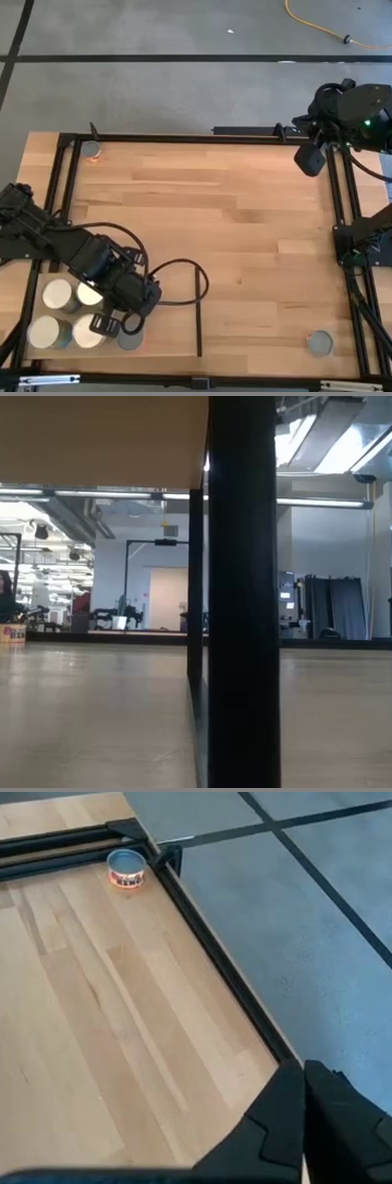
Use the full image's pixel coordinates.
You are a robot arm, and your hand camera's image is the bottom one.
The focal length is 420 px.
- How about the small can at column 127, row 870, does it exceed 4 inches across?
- Nope
